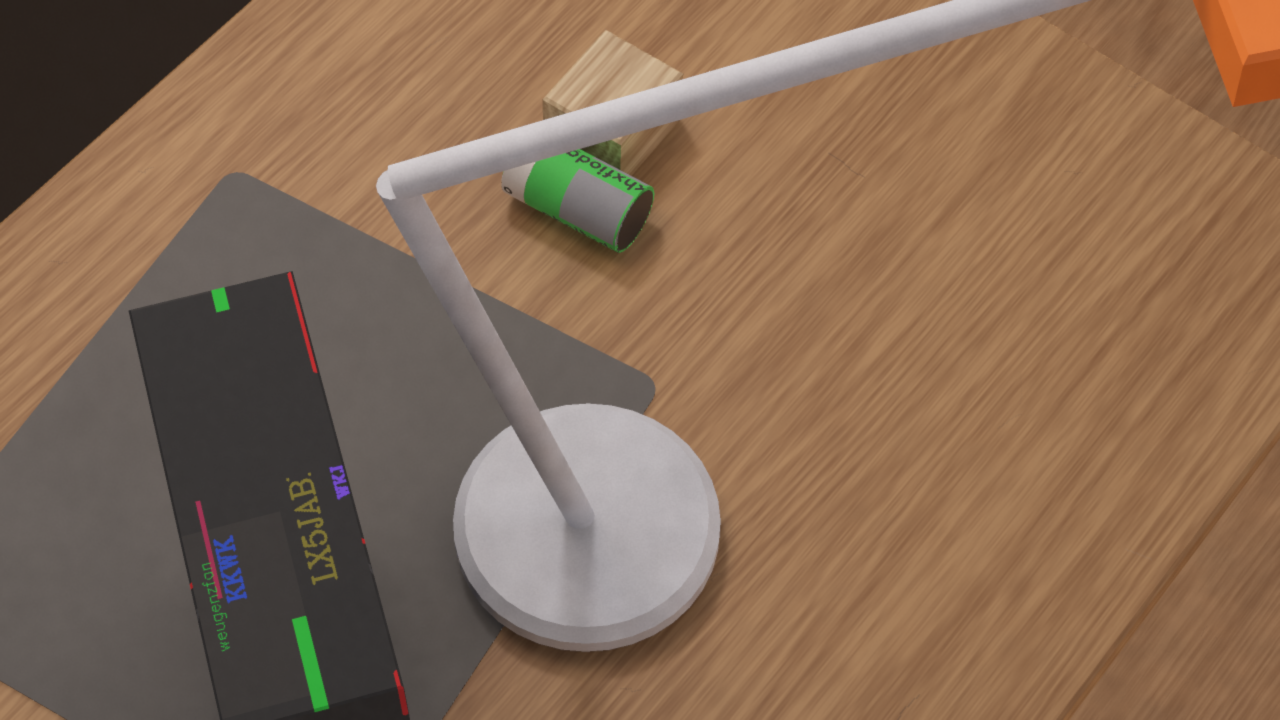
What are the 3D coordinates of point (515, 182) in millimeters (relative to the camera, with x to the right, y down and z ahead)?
(-56, -79, 1052)

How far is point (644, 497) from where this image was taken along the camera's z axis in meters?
0.977

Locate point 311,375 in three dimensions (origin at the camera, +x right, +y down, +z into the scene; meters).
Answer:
(-0.109, 0.005, 0.782)

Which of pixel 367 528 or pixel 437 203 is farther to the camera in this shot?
pixel 437 203

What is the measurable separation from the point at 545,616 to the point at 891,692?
5.65 inches

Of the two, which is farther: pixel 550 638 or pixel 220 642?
pixel 550 638

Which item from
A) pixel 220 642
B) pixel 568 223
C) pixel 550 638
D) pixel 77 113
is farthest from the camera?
pixel 77 113

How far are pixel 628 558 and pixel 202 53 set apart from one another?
33.9cm

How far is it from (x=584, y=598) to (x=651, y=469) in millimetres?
65

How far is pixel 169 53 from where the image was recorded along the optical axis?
1681 mm

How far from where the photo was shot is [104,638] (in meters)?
0.962

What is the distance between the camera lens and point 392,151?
3.568 feet

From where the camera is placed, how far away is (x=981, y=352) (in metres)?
1.037

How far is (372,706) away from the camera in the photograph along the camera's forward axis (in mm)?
732

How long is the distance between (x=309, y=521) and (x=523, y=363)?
28.5 centimetres

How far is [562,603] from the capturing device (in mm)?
953

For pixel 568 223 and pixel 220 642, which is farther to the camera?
pixel 568 223

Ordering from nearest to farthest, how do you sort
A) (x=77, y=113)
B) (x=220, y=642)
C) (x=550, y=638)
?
1. (x=220, y=642)
2. (x=550, y=638)
3. (x=77, y=113)

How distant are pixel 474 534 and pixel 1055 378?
0.265 metres

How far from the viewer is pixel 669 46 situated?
1.120 metres

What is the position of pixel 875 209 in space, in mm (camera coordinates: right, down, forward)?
(107, -69, 1075)

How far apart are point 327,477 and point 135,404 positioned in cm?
28.1

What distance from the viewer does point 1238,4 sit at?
70.3cm
